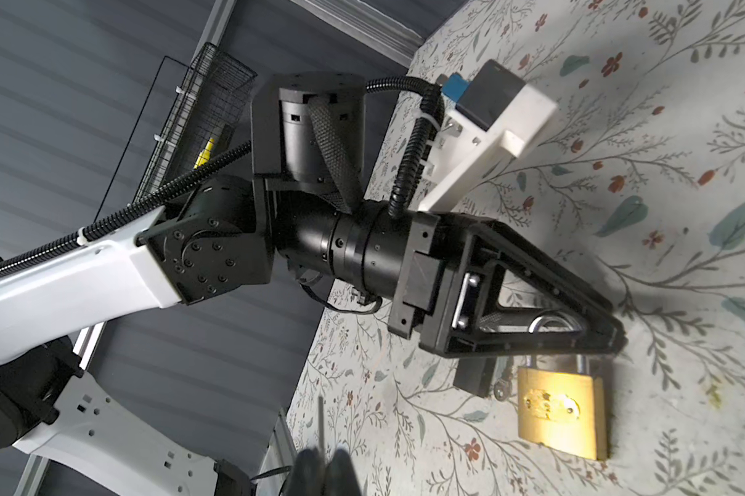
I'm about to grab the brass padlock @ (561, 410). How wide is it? Roughly 5.0 centimeters.
